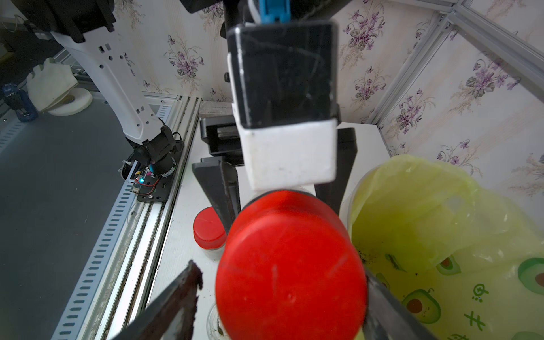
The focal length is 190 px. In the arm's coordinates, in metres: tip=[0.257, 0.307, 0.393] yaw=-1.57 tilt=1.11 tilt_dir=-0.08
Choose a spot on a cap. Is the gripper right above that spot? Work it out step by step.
Cap: pixel (291, 274)
Going straight down, the gripper lands at: (275, 277)
Gap right in the picture ≈ 0.001 m
Gap up in the picture ≈ -0.003 m
Picture right, in the arm's axes = (cos(yaw), sin(yaw)) = (cos(-1.57), sin(-1.57)) = (0.001, -1.000)
Picture up, in the arm's axes = (-sin(yaw), cos(yaw)) = (1.000, 0.001)
Move = gap right × picture right + gap up × picture up = 0.001 × (0.001, -1.000) + (-0.003) × (1.000, 0.001) = (-0.003, -0.001) m
New position = tip + move = (0.257, 0.307) + (-0.003, -0.001) = (0.254, 0.306) m
Distance to move = √((-0.003)² + (-0.001)²) = 0.003 m
Lined up (within 0.02 m)? 0.003 < 0.02, so yes
